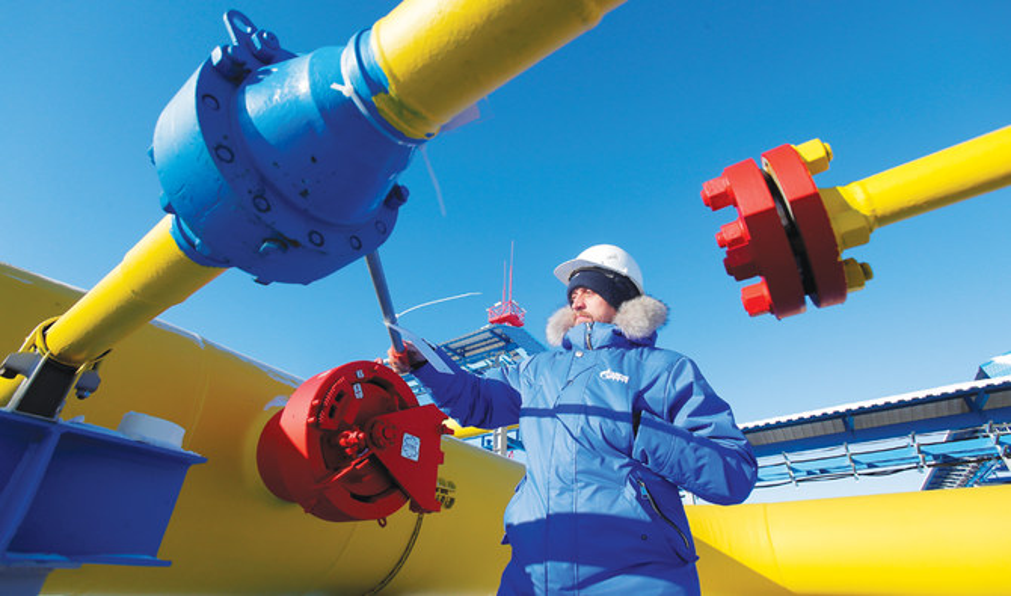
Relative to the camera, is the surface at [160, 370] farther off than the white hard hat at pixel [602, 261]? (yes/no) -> no
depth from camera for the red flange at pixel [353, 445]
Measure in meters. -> Approximately 1.594 m.
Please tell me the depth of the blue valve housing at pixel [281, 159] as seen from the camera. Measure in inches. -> It's roughly 32.3 in from the lens.
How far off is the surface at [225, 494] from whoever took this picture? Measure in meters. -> The depth is 1.697 m.
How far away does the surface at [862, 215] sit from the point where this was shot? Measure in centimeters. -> The camera is 89.4 cm from the surface at [862, 215].
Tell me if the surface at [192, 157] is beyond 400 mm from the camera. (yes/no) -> yes
